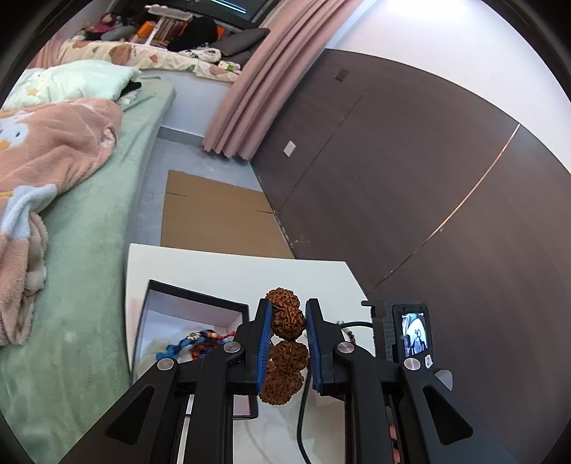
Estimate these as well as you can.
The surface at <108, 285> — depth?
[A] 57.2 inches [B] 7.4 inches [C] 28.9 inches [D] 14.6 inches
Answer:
B
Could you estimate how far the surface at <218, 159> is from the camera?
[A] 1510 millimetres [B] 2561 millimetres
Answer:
A
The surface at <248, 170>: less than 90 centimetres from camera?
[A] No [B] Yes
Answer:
A
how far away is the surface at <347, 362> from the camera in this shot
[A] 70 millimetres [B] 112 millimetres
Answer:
A
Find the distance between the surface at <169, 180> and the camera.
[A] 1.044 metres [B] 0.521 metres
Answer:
A
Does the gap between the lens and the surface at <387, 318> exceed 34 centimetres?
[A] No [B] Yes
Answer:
A
